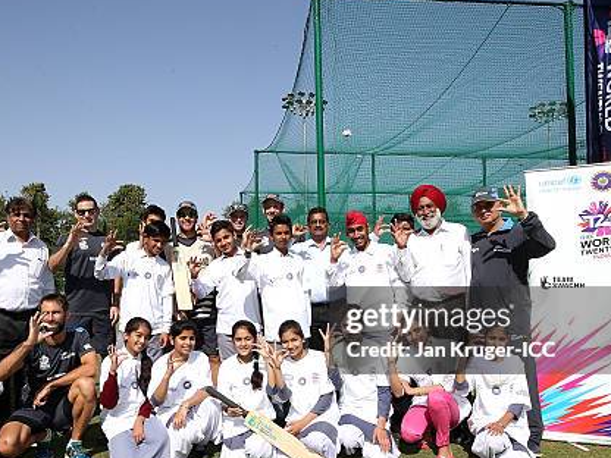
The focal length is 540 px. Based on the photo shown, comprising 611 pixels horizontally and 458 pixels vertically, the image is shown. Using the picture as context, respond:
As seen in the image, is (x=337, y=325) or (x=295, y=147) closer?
(x=337, y=325)

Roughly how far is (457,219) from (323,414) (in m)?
6.84

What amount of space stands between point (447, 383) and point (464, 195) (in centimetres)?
556

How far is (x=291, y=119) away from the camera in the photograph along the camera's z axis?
11829 mm

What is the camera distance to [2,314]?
4101mm

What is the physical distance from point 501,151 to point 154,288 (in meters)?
6.26

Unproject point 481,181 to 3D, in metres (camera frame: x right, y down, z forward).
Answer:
(2.70, -0.74, 8.73)

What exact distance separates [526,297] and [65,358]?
363cm

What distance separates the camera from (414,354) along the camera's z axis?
450 centimetres

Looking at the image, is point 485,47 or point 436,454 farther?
point 485,47

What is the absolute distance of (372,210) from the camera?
9.57 metres

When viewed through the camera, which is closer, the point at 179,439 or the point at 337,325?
the point at 179,439

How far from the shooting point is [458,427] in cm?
452

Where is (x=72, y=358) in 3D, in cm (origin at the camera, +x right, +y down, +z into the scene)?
(-184, 103, 407)

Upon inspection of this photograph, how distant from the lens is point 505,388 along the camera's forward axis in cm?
407

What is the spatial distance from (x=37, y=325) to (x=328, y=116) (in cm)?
367

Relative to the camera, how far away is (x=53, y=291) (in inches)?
172

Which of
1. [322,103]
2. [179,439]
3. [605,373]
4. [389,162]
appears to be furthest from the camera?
[389,162]

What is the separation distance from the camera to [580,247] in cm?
466

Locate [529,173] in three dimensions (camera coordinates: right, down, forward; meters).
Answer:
(1.89, -0.47, 4.81)

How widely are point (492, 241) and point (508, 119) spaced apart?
2843mm

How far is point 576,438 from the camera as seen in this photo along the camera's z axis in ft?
14.9

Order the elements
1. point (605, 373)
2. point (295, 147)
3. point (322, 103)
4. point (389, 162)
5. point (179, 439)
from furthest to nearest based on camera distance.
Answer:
1. point (295, 147)
2. point (389, 162)
3. point (322, 103)
4. point (605, 373)
5. point (179, 439)
